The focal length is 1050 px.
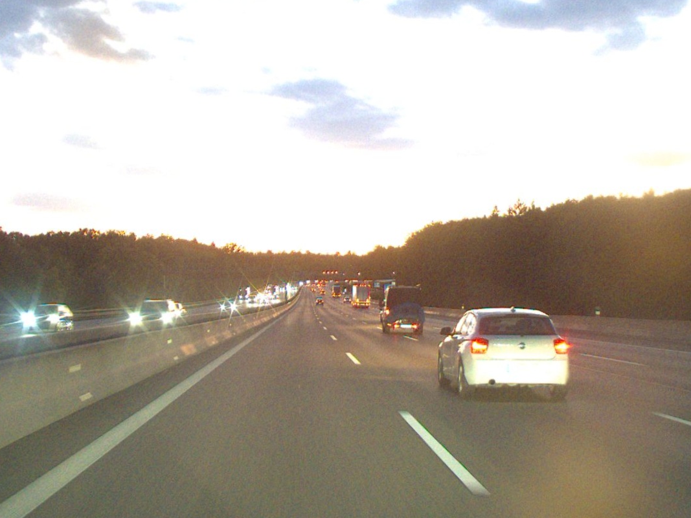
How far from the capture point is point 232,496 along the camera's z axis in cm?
795

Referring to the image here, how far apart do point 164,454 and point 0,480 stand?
1862 mm

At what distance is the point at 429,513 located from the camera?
7.41 metres

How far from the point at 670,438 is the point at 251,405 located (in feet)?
19.7

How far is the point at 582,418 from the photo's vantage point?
13553mm

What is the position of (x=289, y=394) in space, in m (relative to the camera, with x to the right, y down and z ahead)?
(-0.91, 2.09, 16.80)

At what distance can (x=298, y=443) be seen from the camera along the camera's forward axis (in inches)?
433

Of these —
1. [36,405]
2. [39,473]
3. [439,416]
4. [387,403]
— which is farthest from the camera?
[387,403]

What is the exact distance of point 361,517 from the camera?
7.33 metres

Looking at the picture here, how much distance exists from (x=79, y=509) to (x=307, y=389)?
10429 mm

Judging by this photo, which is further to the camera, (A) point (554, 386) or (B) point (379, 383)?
(B) point (379, 383)

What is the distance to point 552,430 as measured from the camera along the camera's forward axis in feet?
40.4

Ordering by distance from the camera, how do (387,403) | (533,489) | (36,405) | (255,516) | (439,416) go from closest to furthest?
1. (255,516)
2. (533,489)
3. (36,405)
4. (439,416)
5. (387,403)

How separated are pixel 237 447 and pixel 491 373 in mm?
5768

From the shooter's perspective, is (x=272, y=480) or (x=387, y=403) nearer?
(x=272, y=480)

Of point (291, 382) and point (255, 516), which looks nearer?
point (255, 516)

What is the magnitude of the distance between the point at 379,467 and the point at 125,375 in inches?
382

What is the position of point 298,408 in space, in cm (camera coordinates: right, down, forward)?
(-66, 200, 1458)

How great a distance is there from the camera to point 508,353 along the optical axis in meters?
15.4

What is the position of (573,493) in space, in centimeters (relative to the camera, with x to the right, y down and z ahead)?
(180, 177, 823)

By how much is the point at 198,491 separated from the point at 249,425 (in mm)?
4342

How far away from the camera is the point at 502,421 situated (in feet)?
43.4

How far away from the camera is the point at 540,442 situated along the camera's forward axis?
1127cm
